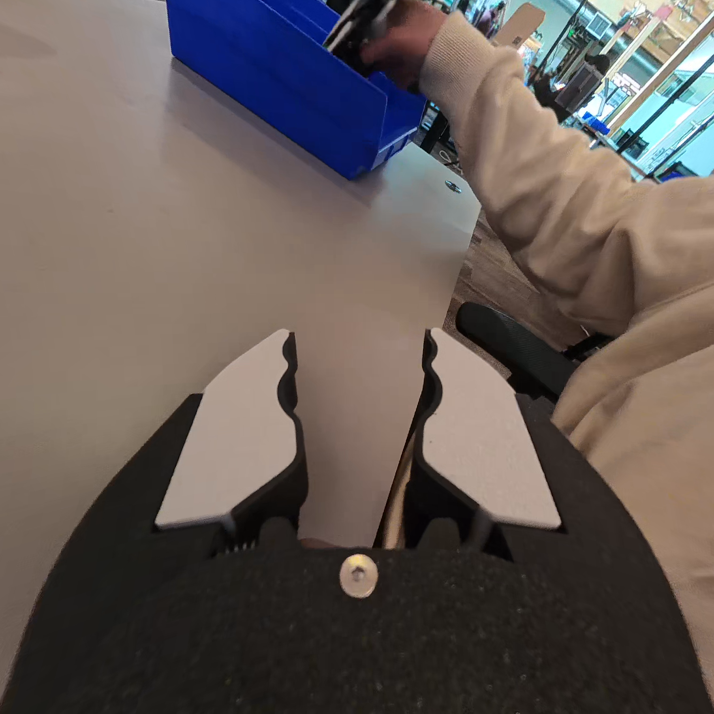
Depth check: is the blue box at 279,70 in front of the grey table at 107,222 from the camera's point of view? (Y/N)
N

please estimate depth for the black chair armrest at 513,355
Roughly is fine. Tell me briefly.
424 millimetres or so.

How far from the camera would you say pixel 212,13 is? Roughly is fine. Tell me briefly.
Approximately 341 millimetres.

